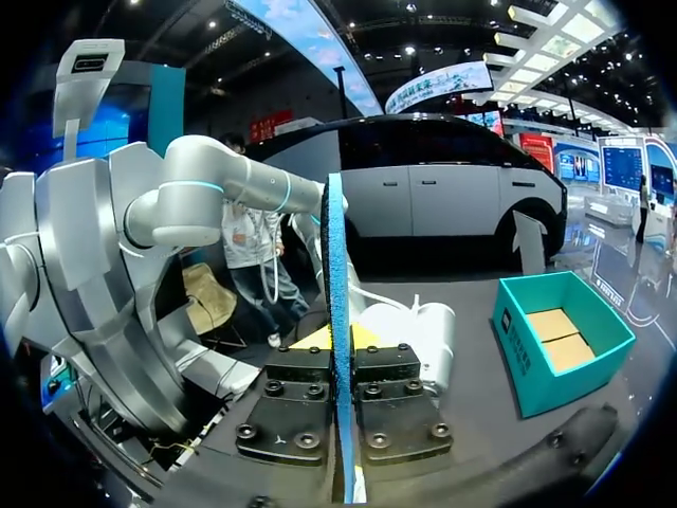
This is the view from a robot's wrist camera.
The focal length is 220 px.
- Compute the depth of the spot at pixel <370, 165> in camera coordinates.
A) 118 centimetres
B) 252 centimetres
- B
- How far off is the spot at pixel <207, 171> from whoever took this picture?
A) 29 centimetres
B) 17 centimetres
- A
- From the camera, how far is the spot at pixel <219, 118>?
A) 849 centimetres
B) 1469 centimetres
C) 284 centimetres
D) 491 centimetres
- D
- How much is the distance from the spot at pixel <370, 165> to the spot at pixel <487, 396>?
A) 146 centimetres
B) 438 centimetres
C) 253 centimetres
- C
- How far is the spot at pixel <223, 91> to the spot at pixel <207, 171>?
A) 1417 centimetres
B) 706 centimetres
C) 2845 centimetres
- B
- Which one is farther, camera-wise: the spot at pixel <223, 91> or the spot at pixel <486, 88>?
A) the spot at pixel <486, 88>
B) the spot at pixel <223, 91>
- B
